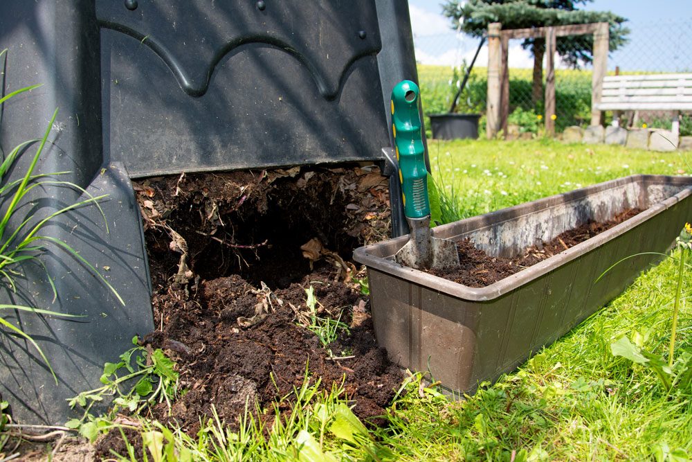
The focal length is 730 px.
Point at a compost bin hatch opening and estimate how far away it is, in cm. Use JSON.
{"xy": [250, 226], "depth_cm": 102.6}
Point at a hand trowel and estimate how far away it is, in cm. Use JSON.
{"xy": [415, 184], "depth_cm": 90.8}
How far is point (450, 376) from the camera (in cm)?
88.1
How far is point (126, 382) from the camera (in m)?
0.86
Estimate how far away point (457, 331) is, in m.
0.86
